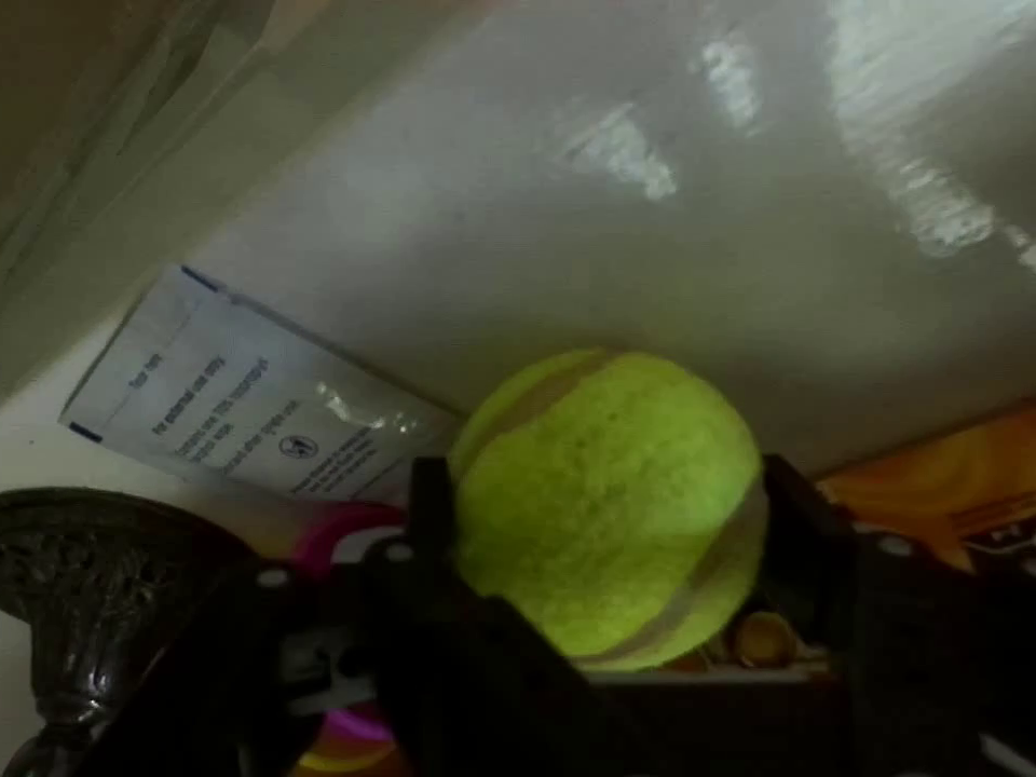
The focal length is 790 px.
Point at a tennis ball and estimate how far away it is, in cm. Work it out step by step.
Location: (607, 465)
Endpoints: (482, 405), (743, 599)
Size in the image = sqrt((743 - 482)**2 + (599 - 405)**2) = 325 px
Physical size ~ 5.9 cm
Depth = focal length * physical size / size in the image = 790 * 5.9 / 325 = 14.3 cm
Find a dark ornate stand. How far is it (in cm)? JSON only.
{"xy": [93, 562], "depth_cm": 22.1}
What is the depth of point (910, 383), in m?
0.18
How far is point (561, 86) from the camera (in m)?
0.12
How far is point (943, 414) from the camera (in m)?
0.19
